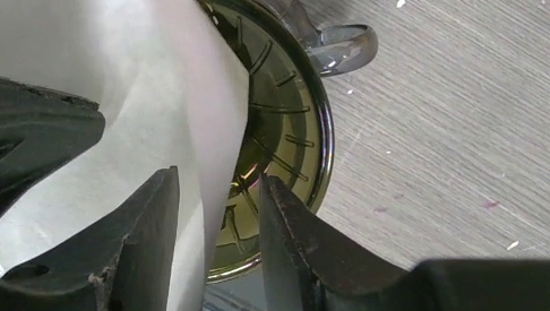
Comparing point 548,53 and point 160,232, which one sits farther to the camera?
point 548,53

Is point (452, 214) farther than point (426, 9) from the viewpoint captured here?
Yes

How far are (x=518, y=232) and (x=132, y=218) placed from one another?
32.4cm

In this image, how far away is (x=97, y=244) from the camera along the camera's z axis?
0.087 m

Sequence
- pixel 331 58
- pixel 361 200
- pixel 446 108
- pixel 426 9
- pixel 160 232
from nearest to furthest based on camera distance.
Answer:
pixel 160 232 < pixel 331 58 < pixel 426 9 < pixel 446 108 < pixel 361 200

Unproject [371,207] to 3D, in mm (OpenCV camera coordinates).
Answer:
(66, 36, 354)

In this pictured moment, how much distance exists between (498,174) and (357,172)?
92 millimetres

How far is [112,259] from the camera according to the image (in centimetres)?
8.0

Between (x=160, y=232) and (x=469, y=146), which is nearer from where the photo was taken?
(x=160, y=232)

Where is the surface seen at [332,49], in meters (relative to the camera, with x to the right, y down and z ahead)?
(0.027, -0.052, 0.239)

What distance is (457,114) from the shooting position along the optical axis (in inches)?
12.94

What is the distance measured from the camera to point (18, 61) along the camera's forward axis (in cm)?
13.4

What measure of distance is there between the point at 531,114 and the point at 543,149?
0.026m

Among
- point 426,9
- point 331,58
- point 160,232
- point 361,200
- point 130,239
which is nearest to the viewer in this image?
point 130,239

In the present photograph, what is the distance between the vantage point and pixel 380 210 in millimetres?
354

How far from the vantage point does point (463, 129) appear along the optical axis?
1.088ft

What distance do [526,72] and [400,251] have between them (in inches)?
5.74

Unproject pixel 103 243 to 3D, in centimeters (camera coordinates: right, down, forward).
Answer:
(-3.2, 1.6, 8.8)

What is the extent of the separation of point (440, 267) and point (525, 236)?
1.190 ft

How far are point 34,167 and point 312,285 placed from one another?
0.098 meters

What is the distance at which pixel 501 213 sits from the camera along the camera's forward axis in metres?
0.352

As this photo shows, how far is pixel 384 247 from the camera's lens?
364 mm

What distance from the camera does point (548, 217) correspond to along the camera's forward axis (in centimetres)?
35.2
